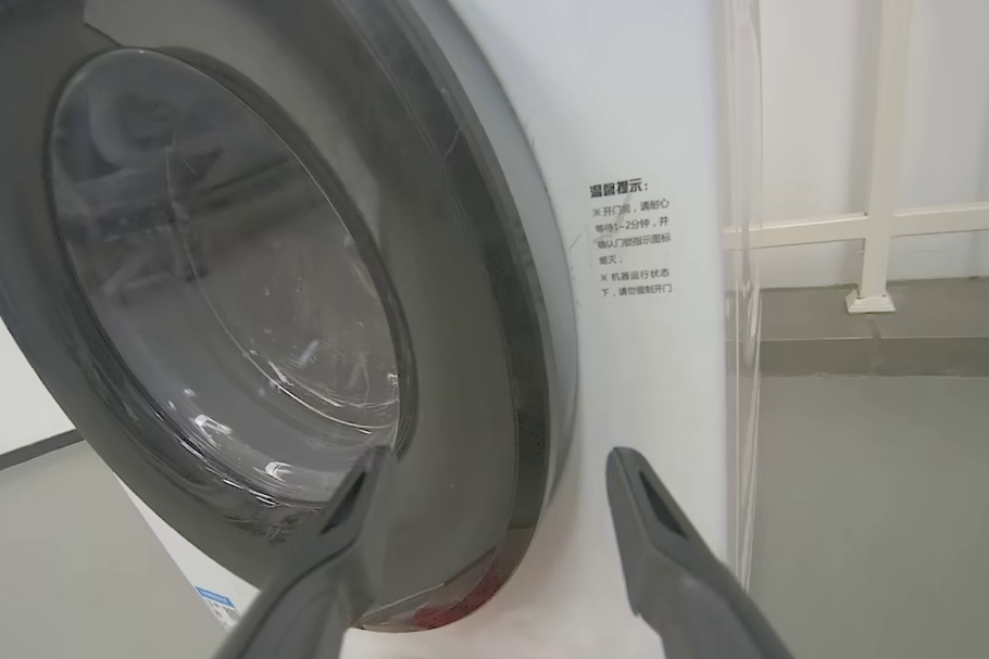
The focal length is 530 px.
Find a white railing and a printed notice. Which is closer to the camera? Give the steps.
White railing: pixel (873, 226), depth ≈ 90.6 cm
Printed notice: pixel (631, 212), depth ≈ 22.2 cm
Compare the depths: 22.2 < 90.6
Closer to the camera: printed notice
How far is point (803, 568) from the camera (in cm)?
63.7
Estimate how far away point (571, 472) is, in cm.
30.8
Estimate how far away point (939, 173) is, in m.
0.883
